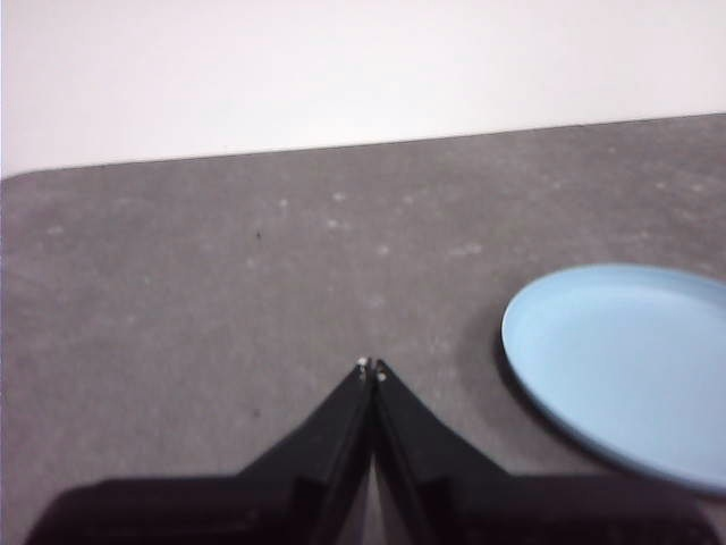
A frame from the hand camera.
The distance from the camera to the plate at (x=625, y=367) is 13.4 inches.
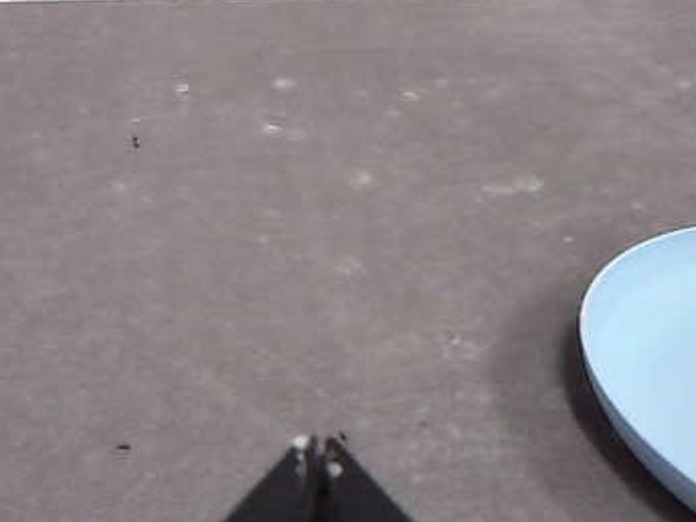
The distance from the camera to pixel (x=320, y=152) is 20.1 inches.
